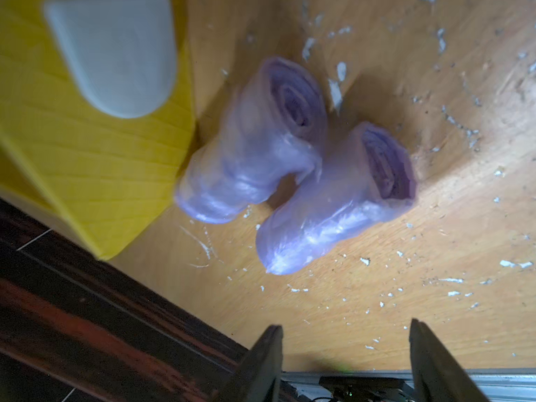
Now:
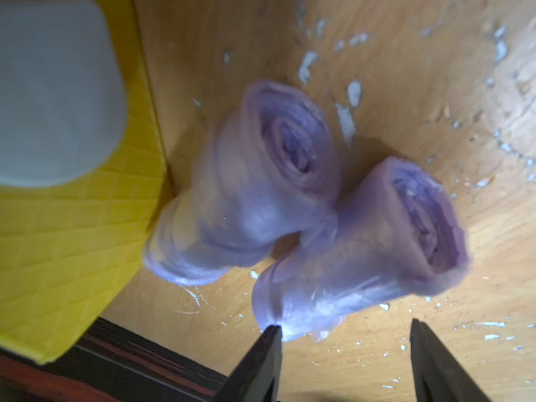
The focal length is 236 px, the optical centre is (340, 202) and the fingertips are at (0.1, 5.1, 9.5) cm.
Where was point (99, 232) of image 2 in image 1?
[146, 167]
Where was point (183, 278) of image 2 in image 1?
[203, 214]
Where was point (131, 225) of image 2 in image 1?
[167, 167]
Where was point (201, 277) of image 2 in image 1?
[219, 212]
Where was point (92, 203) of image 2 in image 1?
[143, 142]
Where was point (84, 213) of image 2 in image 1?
[138, 148]
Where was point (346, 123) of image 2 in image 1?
[335, 94]
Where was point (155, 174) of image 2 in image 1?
[187, 129]
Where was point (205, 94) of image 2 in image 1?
[231, 66]
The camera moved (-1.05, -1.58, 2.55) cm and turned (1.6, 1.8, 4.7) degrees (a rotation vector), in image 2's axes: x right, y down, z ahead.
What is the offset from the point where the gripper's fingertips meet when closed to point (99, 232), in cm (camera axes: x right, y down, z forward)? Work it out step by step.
In image 1: (146, 167)
Lens distortion: small, but non-square pixels can throw off triangulation
Depth ≈ 8.8 cm
Right of the camera = (x − centre x) × depth ÷ focal length = (99 − 340) × 8.8 ÷ 236 = -9.0 cm
Down from the camera = (y − centre y) × depth ÷ focal length = (232 − 202) × 8.8 ÷ 236 = 1.1 cm
From the fingertips = (right, down, depth) − fingertips = (-9.0, 1.1, 8.8) − (0.1, 5.1, 9.5) = (-9.1, -4.0, -0.7) cm
If I closed now, would that point be between the fingertips? no
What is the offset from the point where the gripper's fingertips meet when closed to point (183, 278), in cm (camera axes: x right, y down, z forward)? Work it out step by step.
In image 1: (203, 214)
Lens distortion: small
Corrected for the turn = (203, 214) rotated by (-1.6, -1.8, -4.7) degrees = (194, 233)
Disparity in y = 233 − 278 = -45 px
Pixels from centre = 233 − 202 = 31 px
Depth = (focal length × move down − pixels from centre × move ahead) ÷ disparity = (236 × (-1.58) − 31 × 2.55) ÷ (-45) = (-372.88 − 79.05) ÷ (-45) = -451.93 ÷ (-45) = 10.0 cm
Right of the camera ≈ -6.7 cm
Down from the camera ≈ 3.0 cm
From the fingertips = (right, down, depth) − fingertips = (-6.7, 3.0, 10.0) − (0.1, 5.1, 9.5) = (-6.8, -2.1, 0.5) cm
If I closed now, would that point be between the fingertips? no
